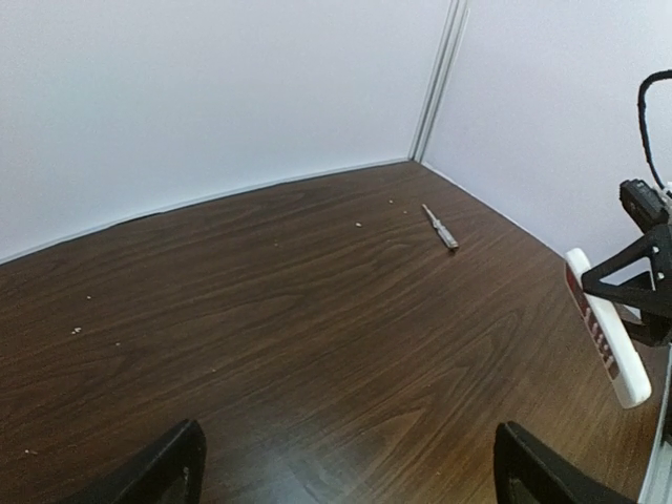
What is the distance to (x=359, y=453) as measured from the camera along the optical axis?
27.1 cm

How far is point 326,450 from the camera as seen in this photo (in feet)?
0.879

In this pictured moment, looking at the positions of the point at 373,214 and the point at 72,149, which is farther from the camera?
the point at 373,214

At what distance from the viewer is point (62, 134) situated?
336mm

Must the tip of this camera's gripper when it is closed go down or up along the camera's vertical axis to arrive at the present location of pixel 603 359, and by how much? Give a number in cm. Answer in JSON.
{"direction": "down", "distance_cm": 2.0}

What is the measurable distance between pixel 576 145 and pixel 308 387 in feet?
2.113

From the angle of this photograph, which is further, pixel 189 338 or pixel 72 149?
pixel 72 149

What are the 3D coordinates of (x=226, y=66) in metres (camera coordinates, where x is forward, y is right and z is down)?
(0.443, -0.173, -0.286)

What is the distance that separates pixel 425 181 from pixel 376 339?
1.532ft

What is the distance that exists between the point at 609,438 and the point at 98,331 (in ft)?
1.932

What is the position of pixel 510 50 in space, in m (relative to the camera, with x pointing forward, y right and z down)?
(0.592, 0.348, -0.442)

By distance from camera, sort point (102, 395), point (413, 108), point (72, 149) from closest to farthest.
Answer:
point (102, 395), point (72, 149), point (413, 108)

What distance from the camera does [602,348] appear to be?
21.0 centimetres

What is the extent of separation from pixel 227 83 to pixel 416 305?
41.5cm

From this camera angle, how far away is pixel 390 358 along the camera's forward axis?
0.358 metres

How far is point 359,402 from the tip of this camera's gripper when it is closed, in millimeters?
231

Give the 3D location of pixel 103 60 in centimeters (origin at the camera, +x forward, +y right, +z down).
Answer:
(32.2, -30.3, -25.4)

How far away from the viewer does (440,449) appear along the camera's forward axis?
0.927 ft

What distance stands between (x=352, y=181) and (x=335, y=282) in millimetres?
295

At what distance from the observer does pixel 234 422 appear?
0.890 ft

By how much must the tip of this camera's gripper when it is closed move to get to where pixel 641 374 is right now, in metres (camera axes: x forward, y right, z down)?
(0.081, 0.201, 0.023)

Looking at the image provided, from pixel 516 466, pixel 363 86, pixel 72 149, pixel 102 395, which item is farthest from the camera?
pixel 363 86

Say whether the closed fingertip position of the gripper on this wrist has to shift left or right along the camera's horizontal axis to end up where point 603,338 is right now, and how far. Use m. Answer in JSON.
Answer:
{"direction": "right", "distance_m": 0.188}

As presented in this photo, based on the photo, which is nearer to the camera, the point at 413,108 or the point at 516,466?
the point at 516,466

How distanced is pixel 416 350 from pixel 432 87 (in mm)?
646

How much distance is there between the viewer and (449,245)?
0.540 m

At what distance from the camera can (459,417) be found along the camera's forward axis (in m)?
0.312
